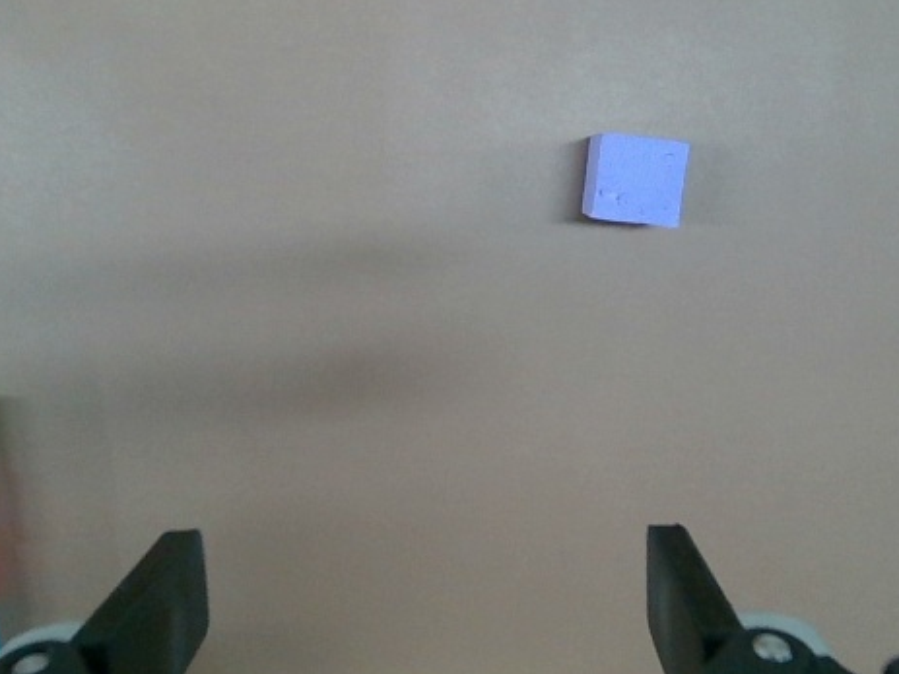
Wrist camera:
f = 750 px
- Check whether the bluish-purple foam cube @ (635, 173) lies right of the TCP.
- yes
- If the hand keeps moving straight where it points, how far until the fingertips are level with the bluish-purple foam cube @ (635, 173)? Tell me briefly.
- About 358mm along the axis.
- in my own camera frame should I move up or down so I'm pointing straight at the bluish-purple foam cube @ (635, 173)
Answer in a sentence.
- The gripper should go up.
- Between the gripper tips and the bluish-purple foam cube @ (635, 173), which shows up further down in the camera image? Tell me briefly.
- In the camera image, the gripper tips appear further down.
